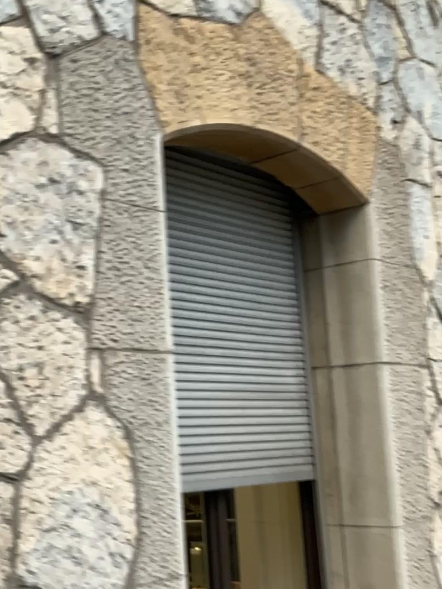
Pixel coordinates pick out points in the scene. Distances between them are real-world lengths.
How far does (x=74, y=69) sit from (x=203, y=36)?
2.21 ft

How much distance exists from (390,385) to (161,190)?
1324 millimetres

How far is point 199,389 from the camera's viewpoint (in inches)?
133

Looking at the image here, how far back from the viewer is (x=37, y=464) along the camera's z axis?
7.37ft

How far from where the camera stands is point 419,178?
439cm

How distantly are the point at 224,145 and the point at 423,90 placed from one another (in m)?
1.67

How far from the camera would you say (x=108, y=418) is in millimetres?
2474

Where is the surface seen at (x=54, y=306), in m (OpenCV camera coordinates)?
(-0.45, 0.03, 2.38)

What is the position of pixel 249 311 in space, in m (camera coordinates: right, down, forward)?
(0.12, 0.07, 3.68)

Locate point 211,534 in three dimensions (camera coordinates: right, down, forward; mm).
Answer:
(-35, 908, 3342)

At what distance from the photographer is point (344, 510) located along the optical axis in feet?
12.4

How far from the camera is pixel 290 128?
3447 mm

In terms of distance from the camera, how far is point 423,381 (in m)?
4.06

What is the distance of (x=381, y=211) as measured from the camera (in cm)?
398

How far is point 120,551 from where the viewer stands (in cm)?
242
